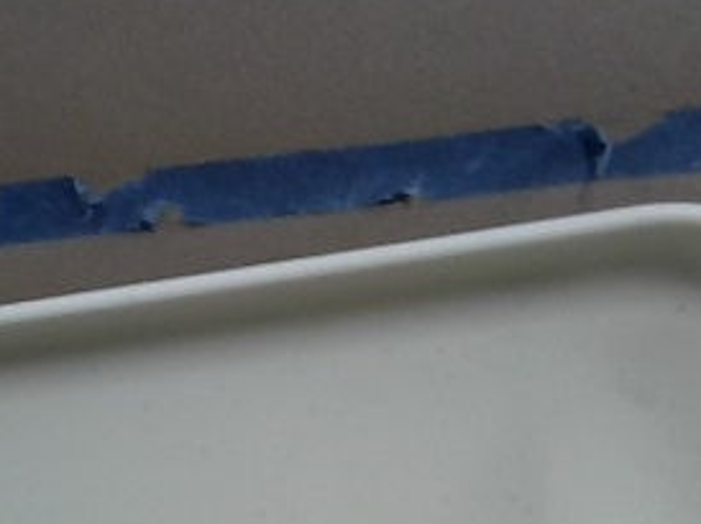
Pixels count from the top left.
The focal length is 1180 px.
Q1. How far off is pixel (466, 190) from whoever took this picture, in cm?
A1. Close to 18.7 centimetres.

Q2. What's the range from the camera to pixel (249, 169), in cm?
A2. Estimated at 18.7 centimetres.

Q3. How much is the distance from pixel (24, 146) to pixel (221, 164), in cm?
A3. roughly 3.2 centimetres

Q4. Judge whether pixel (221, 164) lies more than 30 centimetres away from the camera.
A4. nope

